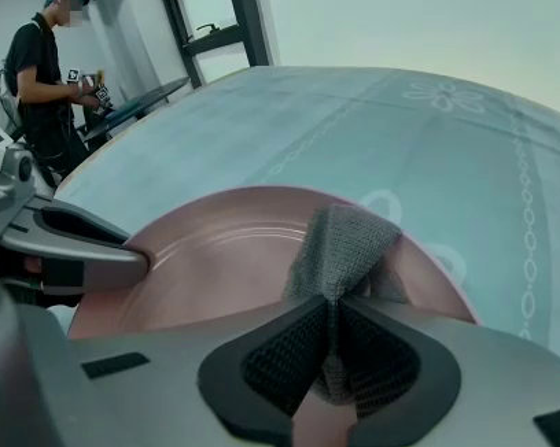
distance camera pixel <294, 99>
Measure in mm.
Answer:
Close to 340 mm.
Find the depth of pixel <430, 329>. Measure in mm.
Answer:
Estimated at 61 mm.
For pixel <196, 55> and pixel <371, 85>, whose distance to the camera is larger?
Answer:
Pixel <196, 55> sits farther back.
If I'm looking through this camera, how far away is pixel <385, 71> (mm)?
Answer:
It's about 350 mm away.
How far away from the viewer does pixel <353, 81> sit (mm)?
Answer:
Roughly 343 mm.
